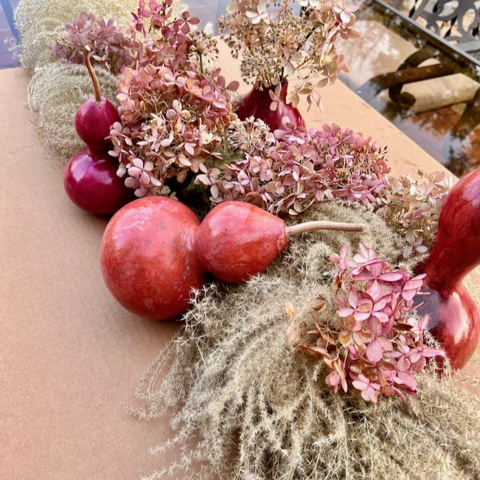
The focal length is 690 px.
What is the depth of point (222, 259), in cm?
70.5
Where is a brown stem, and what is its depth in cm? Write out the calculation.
Location: (322, 227)
Opposite edges: (285, 229), (365, 226)
Size in pixels = sqrt((365 - 285)^2 + (229 - 226)^2) = 80 px
Real size: about 8.3 cm
Distance = focal length * real size / size in pixels = 690 * 8.3 / 80 = 71.6 cm
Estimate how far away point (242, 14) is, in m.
0.81
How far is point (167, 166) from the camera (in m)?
0.77
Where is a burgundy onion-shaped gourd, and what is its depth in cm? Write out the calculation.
Location: (95, 158)
Opposite edges: (86, 50), (98, 214)
Size in pixels = sqrt((98 - 86)^2 + (214 - 50)^2) = 164 px
Real size: about 20.0 cm
Distance = focal length * real size / size in pixels = 690 * 20.0 / 164 = 84.1 cm
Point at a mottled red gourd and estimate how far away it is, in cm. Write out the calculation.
Location: (186, 250)
Opposite edges: (103, 268), (361, 226)
Size in pixels = sqrt((361 - 103)^2 + (268 - 226)^2) = 261 px
Real size: about 27.3 cm
Distance = focal length * real size / size in pixels = 690 * 27.3 / 261 = 72.2 cm
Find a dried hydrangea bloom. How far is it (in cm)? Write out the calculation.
Location: (307, 170)
Opposite edges: (217, 182), (385, 161)
Size in pixels = sqrt((385 - 217)^2 + (182 - 161)^2) = 169 px
Real size: about 19.0 cm
Distance = focal length * real size / size in pixels = 690 * 19.0 / 169 = 77.6 cm
